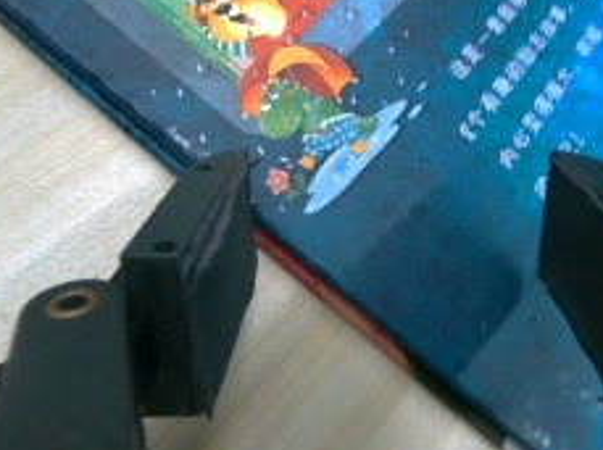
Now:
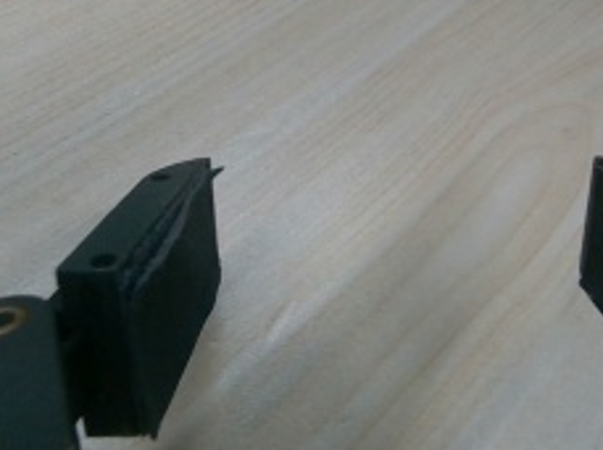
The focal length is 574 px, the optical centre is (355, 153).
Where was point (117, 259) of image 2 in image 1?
on the gripper
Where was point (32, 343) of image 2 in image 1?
on the gripper
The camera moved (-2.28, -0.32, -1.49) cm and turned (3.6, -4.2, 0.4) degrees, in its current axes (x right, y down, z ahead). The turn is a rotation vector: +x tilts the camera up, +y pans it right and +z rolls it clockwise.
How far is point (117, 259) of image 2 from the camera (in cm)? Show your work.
Same point in image 1: it moves with the camera, so can't triangulate
Depth ≈ 6.5 cm
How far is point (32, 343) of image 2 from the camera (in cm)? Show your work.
Same point in image 1: it moves with the camera, so can't triangulate
Depth ≈ 5.8 cm
